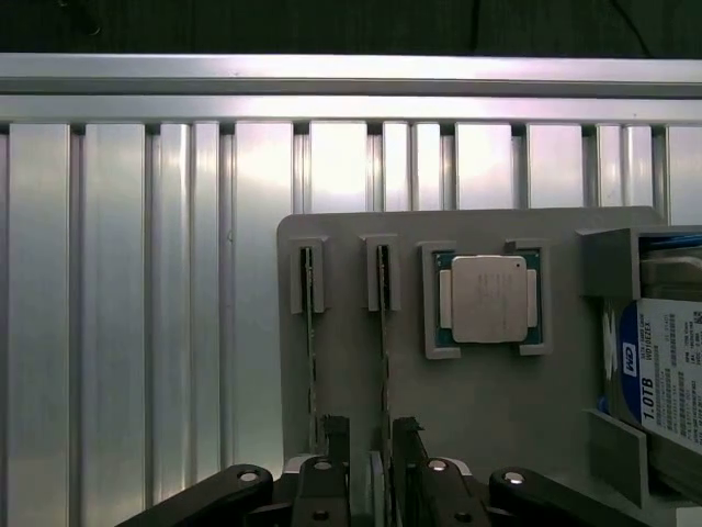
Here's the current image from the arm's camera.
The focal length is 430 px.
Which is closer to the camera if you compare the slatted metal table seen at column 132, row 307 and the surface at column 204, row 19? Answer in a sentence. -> Pretty sure it's the slatted metal table seen at column 132, row 307.
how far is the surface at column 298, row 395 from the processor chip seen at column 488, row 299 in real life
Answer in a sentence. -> I get 10.7 cm.
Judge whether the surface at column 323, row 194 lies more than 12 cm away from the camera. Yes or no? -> yes
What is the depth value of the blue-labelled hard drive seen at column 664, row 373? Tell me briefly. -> Somewhere near 18.1 cm.
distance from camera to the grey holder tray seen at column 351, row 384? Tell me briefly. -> About 22.2 cm from the camera.
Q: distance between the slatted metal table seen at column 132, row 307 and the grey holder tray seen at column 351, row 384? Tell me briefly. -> Close to 12.4 cm.
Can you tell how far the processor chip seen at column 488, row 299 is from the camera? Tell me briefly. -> 21.2 cm from the camera.
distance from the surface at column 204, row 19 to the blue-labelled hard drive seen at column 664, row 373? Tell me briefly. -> Roughly 123.1 cm in a straight line.
